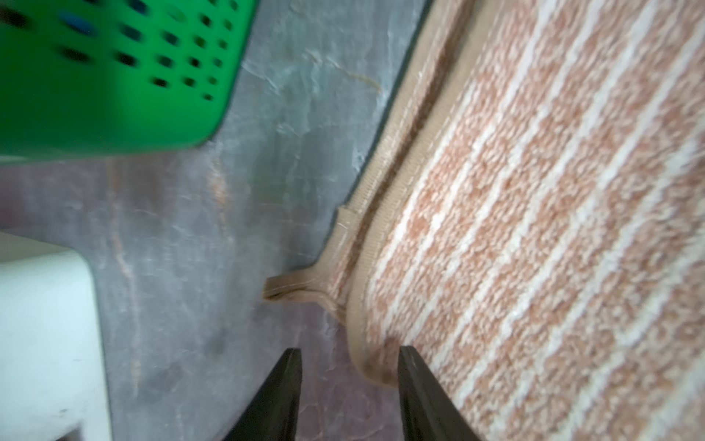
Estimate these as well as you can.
Tell me the gap between the fingertips and the green basket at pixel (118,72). About 4.8 inches.
